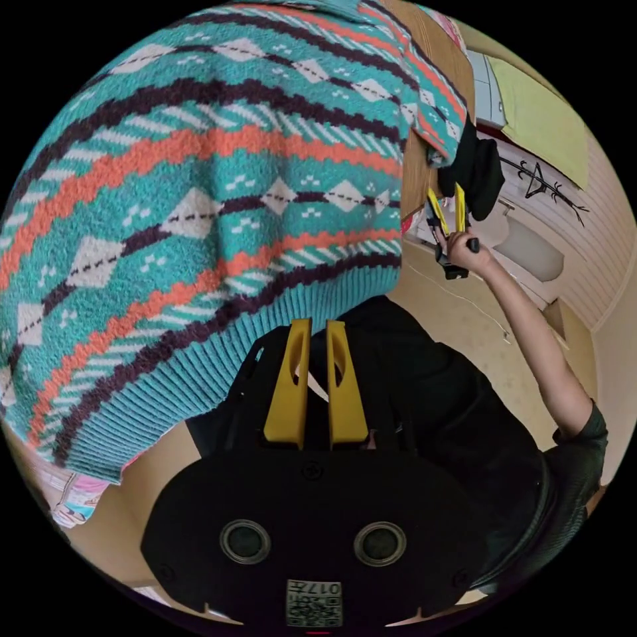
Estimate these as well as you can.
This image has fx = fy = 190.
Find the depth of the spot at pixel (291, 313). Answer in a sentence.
It's 19.0 cm away.
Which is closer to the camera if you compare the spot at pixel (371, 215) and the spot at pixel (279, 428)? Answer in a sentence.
The spot at pixel (279, 428) is closest.
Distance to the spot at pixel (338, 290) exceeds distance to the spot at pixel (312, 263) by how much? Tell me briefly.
Approximately 3.5 cm.
